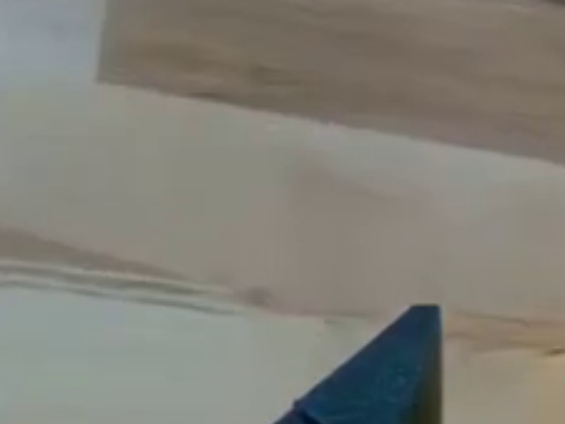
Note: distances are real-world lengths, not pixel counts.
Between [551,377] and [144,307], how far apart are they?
114 millimetres

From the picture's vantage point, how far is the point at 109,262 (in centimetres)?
20.8

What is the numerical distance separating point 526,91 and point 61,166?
0.115 m

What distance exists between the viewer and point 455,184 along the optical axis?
211 mm

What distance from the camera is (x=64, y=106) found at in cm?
19.9

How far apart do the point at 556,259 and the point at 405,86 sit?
0.066m

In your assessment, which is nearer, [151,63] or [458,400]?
[151,63]

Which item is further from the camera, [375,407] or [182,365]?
[182,365]

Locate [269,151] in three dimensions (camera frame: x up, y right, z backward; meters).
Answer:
(0.015, -0.002, -0.205)

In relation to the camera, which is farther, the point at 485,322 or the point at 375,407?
the point at 485,322

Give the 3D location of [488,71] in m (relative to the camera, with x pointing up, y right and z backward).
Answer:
(0.036, 0.053, -0.204)

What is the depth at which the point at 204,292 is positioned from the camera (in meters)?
0.212

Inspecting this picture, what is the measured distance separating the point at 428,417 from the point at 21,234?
14.4 centimetres

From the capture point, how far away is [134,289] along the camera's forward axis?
0.211 metres

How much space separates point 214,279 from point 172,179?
2.7 cm

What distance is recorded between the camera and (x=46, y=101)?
0.649ft

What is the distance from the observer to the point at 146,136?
7.94 inches

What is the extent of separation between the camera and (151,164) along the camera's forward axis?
0.203m

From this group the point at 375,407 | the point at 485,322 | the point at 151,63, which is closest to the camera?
the point at 375,407

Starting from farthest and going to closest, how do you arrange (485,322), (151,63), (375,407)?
(485,322) → (151,63) → (375,407)

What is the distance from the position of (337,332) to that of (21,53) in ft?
0.329

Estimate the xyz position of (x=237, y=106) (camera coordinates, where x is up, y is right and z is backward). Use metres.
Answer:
(0.025, -0.010, -0.201)

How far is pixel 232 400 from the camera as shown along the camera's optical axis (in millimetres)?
220
